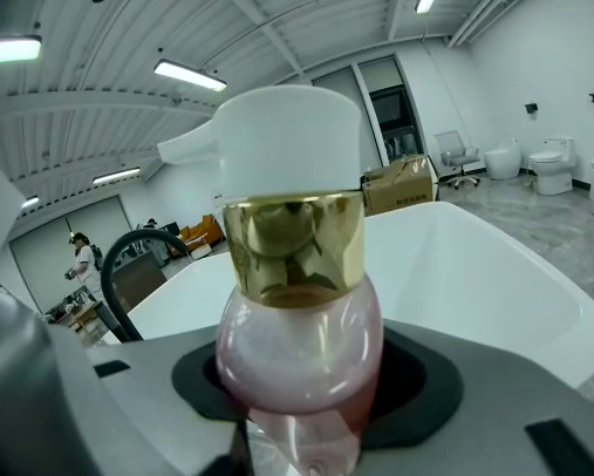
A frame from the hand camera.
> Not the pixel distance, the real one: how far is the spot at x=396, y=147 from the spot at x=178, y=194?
5.63 m
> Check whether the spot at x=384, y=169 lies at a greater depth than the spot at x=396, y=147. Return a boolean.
false
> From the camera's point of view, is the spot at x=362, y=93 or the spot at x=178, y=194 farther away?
the spot at x=178, y=194
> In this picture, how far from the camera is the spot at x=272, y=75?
2.63 m
